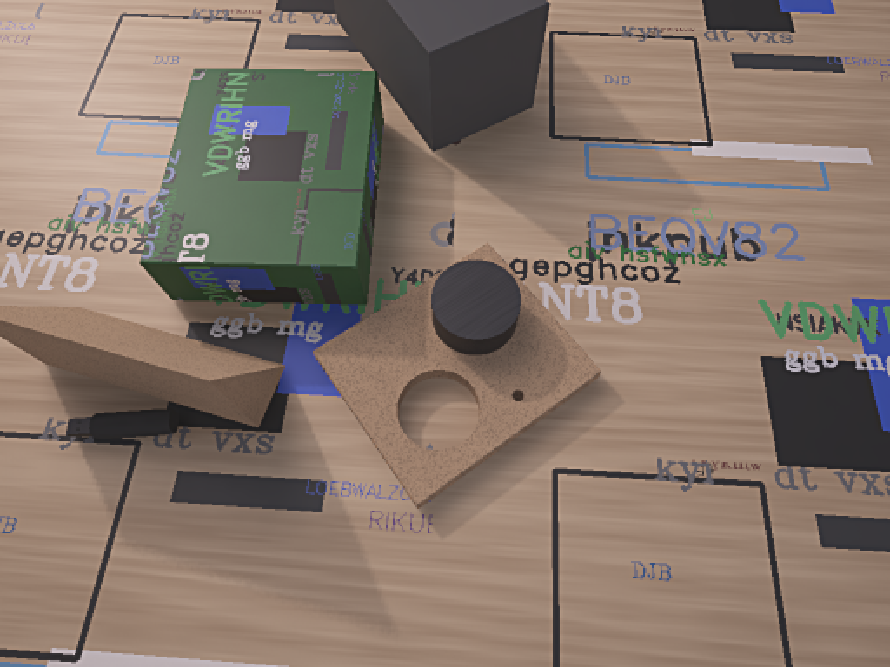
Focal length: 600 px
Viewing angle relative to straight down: 25°
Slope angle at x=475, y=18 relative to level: 0°
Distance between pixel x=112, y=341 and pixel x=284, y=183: 4 in
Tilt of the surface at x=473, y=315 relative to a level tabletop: 0°
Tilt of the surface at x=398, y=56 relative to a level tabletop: 90°
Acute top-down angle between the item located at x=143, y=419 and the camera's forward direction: 87°
